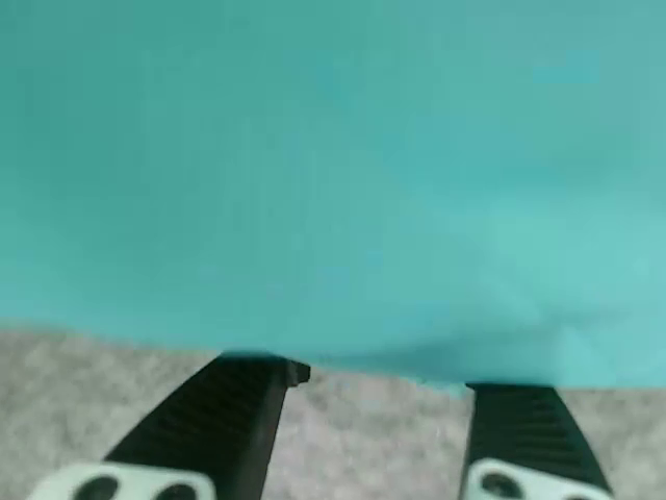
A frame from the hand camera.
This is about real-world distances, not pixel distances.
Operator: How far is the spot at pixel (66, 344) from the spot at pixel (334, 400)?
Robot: 0.085 m
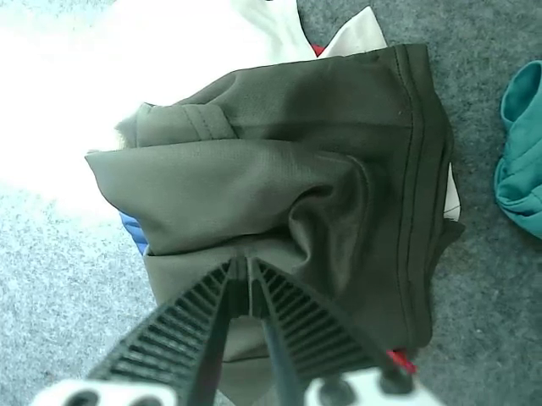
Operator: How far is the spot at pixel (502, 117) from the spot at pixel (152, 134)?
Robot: 0.222 m
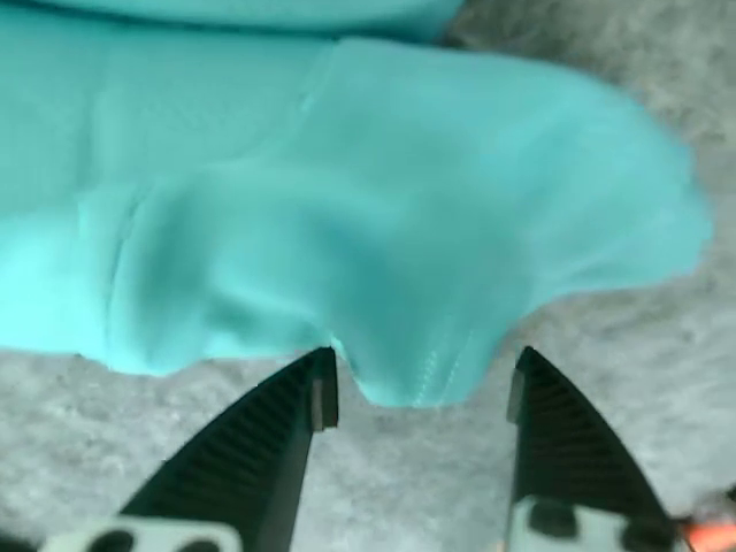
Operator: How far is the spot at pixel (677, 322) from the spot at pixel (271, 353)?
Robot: 0.107 m
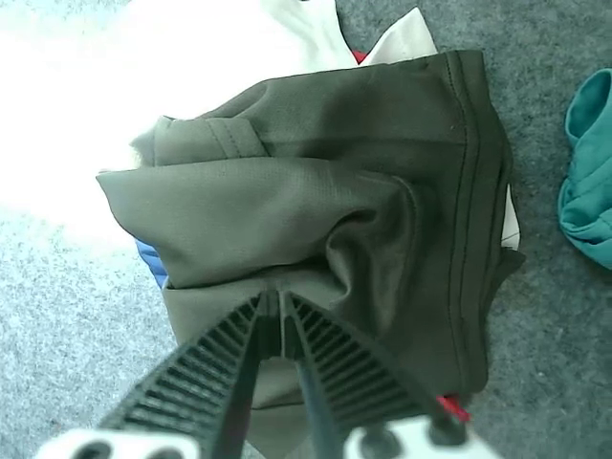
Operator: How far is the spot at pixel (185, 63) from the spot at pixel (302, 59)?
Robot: 0.099 m
